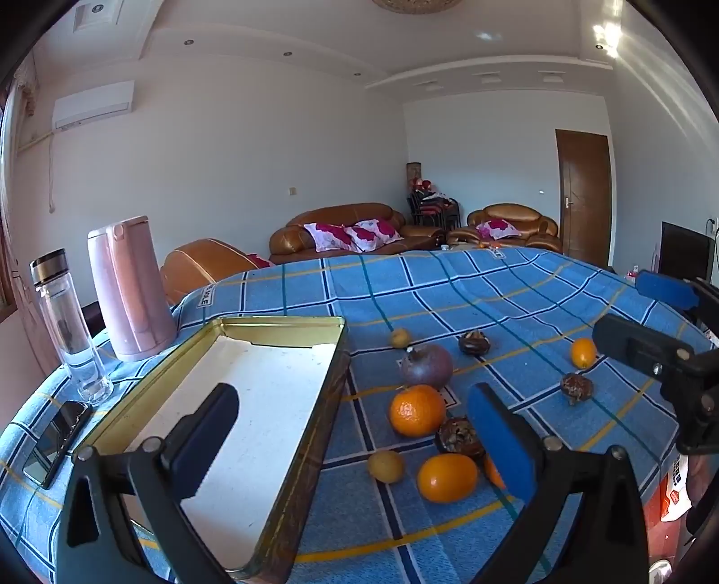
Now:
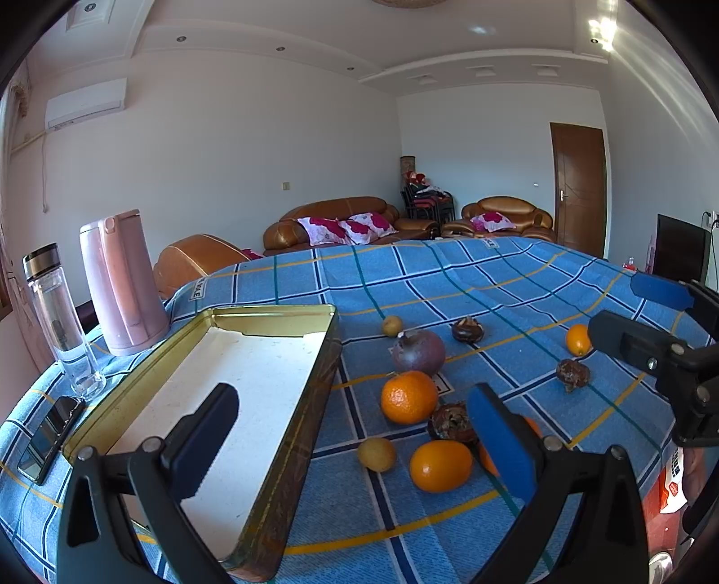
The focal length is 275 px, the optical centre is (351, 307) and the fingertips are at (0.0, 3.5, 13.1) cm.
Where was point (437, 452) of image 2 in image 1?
[444, 464]
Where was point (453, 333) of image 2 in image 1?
[460, 346]
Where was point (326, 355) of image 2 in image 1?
[336, 367]
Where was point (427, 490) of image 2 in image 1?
[434, 501]
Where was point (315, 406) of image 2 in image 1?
[325, 418]
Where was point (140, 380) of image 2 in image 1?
[149, 388]
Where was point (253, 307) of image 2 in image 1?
[262, 317]
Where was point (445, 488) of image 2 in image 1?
[451, 498]
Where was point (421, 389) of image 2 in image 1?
[429, 403]
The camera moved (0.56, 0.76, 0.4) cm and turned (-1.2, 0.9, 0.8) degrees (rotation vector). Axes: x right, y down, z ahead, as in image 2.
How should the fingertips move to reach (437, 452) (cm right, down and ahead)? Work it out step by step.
In image 1: (444, 464)
Lens distortion: too large to triangulate
Depth by eye ≈ 14.4 cm
Right of the camera ≈ 5.2 cm
Down from the camera ≈ 8.8 cm
From the fingertips = (right, down, depth) - fingertips = (5.2, 8.8, 14.4) - (0.0, 3.5, 13.1) = (5.2, 5.3, 1.3) cm
If I closed now, would that point be between the fingertips? no
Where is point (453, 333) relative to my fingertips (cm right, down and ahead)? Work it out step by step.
In image 1: (460, 346)
Lens distortion: small
With the camera's turn undone = (460, 346) rotated by (1.2, -0.9, -0.8) degrees = (455, 338)
Shift in y = 338 - 333 = 5 px, too small to triangulate
Depth by eye ≈ 31.1 cm
Right of the camera ≈ 12.2 cm
Down from the camera ≈ 3.1 cm
From the fingertips = (right, down, depth) - fingertips = (12.2, 3.1, 31.1) - (0.0, 3.5, 13.1) = (12.2, -0.4, 18.0) cm
If I closed now, would that point be between the fingertips? no
